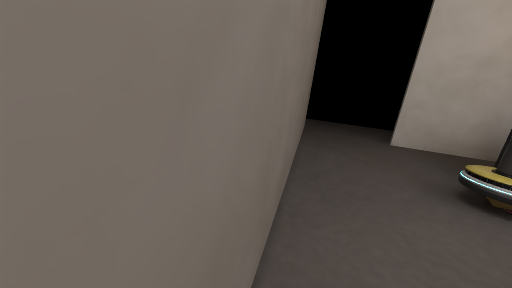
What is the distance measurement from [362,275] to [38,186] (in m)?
0.980

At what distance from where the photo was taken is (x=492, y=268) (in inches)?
34.22

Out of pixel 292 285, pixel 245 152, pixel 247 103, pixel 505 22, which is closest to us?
pixel 247 103

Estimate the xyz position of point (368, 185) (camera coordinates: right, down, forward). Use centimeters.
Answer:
(90.4, 33.3, 157.9)

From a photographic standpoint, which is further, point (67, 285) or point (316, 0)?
point (316, 0)

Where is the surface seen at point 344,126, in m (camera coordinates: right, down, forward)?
(2.133, -0.422, 4.740)

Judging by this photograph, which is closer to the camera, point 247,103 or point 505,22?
point 247,103

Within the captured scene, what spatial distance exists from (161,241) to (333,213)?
1173 millimetres

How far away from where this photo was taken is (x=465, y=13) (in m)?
2.595

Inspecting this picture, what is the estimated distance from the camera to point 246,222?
0.421m

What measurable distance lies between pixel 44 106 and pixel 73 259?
0.226 ft

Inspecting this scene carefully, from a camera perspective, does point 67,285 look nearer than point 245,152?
Yes

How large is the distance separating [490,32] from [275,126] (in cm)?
388.2

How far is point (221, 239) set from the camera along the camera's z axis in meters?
0.283

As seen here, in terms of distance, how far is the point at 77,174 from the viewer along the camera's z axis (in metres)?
0.085

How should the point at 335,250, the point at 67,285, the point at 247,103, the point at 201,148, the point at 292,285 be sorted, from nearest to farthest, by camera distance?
the point at 67,285 → the point at 201,148 → the point at 247,103 → the point at 292,285 → the point at 335,250

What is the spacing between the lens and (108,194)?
0.100m

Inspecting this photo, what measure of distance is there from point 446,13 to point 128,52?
13.255ft

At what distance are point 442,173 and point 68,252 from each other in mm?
2878

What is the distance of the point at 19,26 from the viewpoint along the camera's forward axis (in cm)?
6.1

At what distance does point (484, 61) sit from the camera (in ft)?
8.699

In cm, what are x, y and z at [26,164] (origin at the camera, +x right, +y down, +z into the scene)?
(-8.0, 0.7, 6.8)

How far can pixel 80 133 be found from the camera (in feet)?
0.272
